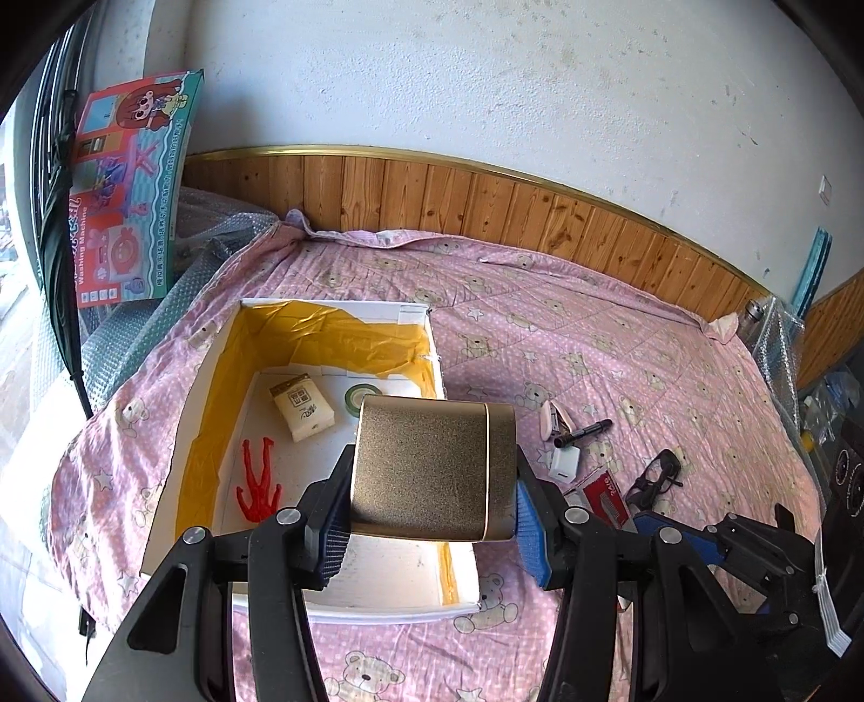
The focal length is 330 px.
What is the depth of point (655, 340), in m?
0.652
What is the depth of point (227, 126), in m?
0.512
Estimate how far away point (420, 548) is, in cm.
29.1
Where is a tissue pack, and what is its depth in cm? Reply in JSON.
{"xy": [303, 408], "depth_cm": 35.8}
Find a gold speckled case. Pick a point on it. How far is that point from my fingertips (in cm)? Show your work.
Where the fingertips would meet: at (431, 452), depth ≈ 13.1 cm
Gold speckled case: at (432, 465), depth ≈ 9.7 cm
Ahead = object depth − fingertip depth = 9.7 − 13.1 = -3.4 cm
Right of the fingertips ≈ 0.1 cm
Down from the fingertips ≈ -0.5 cm
Distance = √(ahead² + right² + down²) = √((-3.4)² + 0.1² + (-0.5)²) = 3.4 cm
